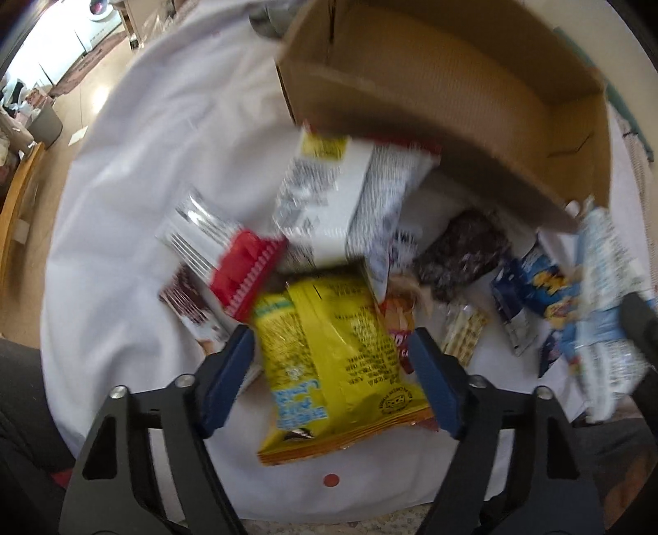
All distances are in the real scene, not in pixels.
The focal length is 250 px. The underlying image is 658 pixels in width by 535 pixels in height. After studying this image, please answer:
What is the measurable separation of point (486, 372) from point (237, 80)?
1.088 ft

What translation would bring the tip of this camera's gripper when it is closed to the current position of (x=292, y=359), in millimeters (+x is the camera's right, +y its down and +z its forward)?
(-16, 7, -27)

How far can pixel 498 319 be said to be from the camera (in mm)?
165

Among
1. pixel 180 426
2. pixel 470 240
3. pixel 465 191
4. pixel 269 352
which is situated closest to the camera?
pixel 180 426

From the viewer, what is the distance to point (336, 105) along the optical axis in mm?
114

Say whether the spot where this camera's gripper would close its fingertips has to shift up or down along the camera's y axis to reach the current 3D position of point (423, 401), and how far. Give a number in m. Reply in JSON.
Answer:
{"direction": "down", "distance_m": 0.037}

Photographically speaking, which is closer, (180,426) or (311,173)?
(180,426)

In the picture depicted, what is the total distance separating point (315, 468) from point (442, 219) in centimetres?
19.9

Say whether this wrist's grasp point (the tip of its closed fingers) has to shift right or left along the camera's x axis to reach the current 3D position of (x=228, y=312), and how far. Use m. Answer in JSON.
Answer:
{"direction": "left", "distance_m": 0.047}

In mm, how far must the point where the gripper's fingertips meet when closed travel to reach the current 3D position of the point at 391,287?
45

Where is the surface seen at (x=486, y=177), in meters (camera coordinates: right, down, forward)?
(0.099, -0.055, 0.133)

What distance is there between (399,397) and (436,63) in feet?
0.898

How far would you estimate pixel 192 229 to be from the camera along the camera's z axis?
137mm

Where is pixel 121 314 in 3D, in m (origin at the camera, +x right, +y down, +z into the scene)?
(-0.144, 0.035, 0.128)

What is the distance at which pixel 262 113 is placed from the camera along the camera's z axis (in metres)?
0.174

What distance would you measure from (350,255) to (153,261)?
13.2 centimetres

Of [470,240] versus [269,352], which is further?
[470,240]

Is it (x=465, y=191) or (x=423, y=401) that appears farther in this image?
(x=465, y=191)

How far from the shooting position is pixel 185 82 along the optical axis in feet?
0.571

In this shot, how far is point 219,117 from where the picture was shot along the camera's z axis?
16.9 centimetres

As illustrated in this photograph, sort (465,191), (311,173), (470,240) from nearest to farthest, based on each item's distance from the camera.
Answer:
(311,173) < (470,240) < (465,191)

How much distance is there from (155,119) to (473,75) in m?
0.314

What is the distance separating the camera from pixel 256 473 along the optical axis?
118 mm

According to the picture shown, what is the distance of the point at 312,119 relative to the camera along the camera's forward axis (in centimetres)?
14.3

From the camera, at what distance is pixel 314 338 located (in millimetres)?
107

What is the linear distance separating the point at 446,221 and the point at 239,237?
146 mm

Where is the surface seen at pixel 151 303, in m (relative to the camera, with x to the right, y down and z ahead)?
(-0.117, 0.026, 0.135)
